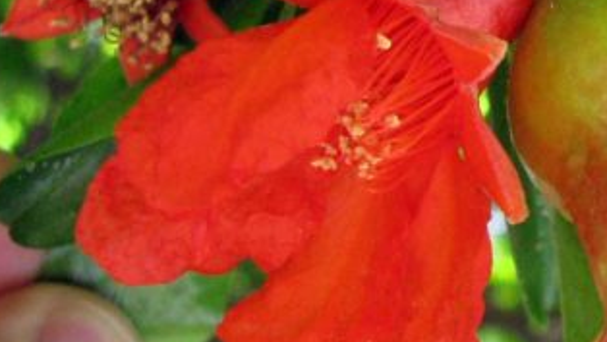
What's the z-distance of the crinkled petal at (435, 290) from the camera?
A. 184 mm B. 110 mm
A. 184 mm
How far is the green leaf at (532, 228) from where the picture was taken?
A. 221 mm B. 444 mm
A. 221 mm
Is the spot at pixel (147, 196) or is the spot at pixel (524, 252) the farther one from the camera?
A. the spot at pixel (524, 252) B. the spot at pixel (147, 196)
A. the spot at pixel (524, 252)
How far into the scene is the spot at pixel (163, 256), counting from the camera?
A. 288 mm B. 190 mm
B. 190 mm
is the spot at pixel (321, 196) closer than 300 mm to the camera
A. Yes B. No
A. Yes
